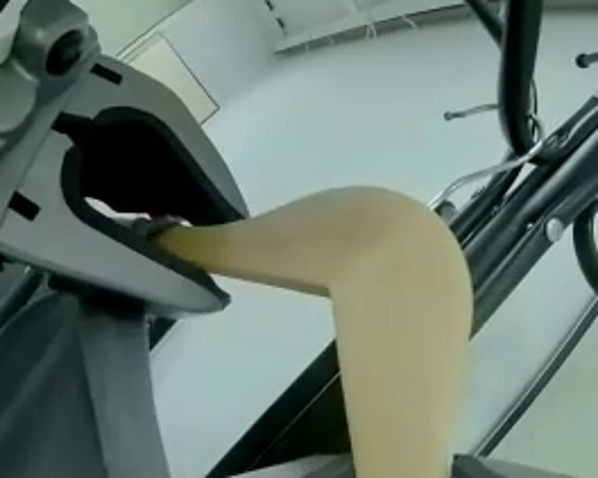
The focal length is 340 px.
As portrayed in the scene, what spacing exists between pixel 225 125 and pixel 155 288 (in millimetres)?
3316

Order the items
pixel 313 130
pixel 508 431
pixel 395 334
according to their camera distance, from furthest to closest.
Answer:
pixel 313 130
pixel 508 431
pixel 395 334

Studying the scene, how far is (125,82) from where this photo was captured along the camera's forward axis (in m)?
0.15

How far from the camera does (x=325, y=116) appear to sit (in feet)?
5.91

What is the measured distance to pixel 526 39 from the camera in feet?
0.33

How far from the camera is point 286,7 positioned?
3549 mm

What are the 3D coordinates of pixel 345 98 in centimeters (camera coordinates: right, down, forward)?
(21.6, -75.1, 180.1)

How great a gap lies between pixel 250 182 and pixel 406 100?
0.87 meters

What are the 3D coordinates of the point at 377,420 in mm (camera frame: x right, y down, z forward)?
(21, 56, 95)

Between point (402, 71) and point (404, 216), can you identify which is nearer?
point (404, 216)

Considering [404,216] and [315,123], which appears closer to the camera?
[404,216]

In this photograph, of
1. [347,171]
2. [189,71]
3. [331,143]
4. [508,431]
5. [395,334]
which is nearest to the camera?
[395,334]

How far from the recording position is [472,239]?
15.3cm

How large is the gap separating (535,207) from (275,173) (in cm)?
160.0

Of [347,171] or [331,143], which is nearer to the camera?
[347,171]

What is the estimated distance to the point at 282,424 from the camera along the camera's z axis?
15.4 cm

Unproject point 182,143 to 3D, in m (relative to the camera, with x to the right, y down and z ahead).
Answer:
(-0.055, -0.044, 0.166)

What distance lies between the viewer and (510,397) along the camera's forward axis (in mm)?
476

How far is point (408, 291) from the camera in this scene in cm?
10.9

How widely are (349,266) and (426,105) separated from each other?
1.32 m

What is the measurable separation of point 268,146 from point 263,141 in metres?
0.13

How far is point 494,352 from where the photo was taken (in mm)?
524

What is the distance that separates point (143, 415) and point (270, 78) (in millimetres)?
3832
